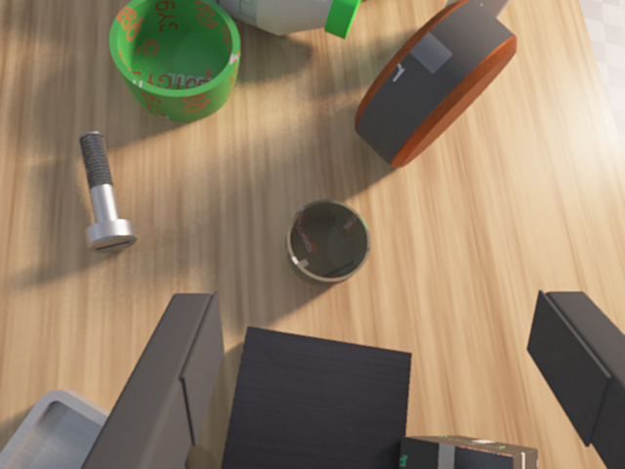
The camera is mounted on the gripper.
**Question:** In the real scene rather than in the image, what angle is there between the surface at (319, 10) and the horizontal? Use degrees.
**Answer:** ~67 degrees

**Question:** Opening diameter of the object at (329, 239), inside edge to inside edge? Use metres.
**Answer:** ~0.039m

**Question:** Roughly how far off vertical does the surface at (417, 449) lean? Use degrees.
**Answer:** ~53 degrees

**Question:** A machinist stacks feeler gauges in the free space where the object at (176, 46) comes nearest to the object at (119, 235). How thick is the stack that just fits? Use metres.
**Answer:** ~0.027m

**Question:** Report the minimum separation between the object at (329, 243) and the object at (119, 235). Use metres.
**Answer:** ~0.072m

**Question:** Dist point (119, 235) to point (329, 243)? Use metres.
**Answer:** ~0.104m

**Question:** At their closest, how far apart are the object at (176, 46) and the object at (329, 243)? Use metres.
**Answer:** ~0.076m

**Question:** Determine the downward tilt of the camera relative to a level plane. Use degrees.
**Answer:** ~71 degrees

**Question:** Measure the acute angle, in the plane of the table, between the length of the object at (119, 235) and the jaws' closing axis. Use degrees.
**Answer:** ~73 degrees

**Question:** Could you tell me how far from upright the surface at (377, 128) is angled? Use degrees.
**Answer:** ~6 degrees

